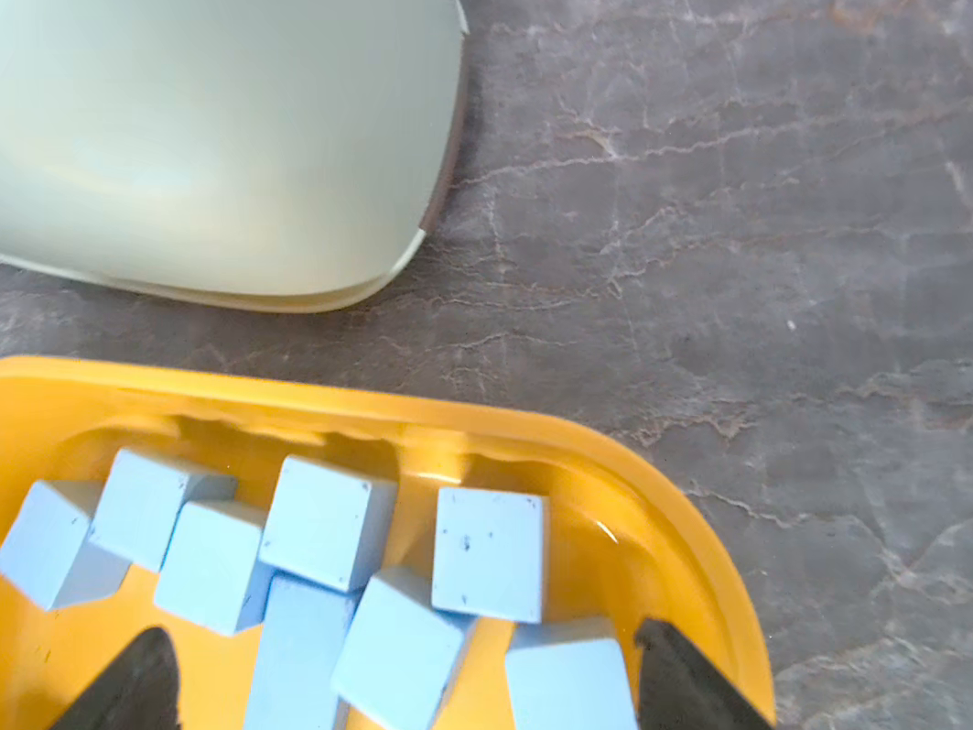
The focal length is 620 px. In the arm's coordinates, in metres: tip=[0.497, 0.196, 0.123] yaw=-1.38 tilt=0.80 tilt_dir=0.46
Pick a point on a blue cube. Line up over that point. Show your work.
Blue cube: at (403, 651)
Where the gripper would land: (486, 592)
Gap right in the picture ≈ -0.023 m
Gap up in the picture ≈ -0.015 m
Picture right, in the arm's axes = (cos(yaw), sin(yaw)) = (cos(-1.38), sin(-1.38)) = (0.190, -0.982)
Picture up, in the arm's axes = (-sin(yaw), cos(yaw)) = (0.982, 0.190)
Move = gap right × picture right + gap up × picture up = -0.023 × (0.190, -0.982) + (-0.015) × (0.982, 0.190) = (-0.019, 0.020) m
New position = tip + move = (0.497, 0.196) + (-0.019, 0.020) = (0.478, 0.216) m
Length of the move = √((-0.019)² + 0.020²) = 0.028 m
Lined up before moving (within 0.02 m)? 0.028 ≥ 0.02, so no
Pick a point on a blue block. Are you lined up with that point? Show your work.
Blue block: at (293, 727)
Where the gripper would land: (486, 592)
Gap right in the picture ≈ -0.062 m
Gap up in the picture ≈ -0.039 m
Picture right, in the arm's axes = (cos(yaw), sin(yaw)) = (cos(-1.38), sin(-1.38)) = (0.190, -0.982)
Picture up, in the arm's axes = (-sin(yaw), cos(yaw)) = (0.982, 0.190)
Move = gap right × picture right + gap up × picture up = -0.062 × (0.190, -0.982) + (-0.039) × (0.982, 0.190) = (-0.050, 0.053) m
New position = tip + move = (0.497, 0.196) + (-0.050, 0.053) = (0.447, 0.249) m
Length of the move = √((-0.050)² + 0.053²) = 0.073 m
Lined up (within 0.02 m)? 0.073 ≥ 0.02, so no
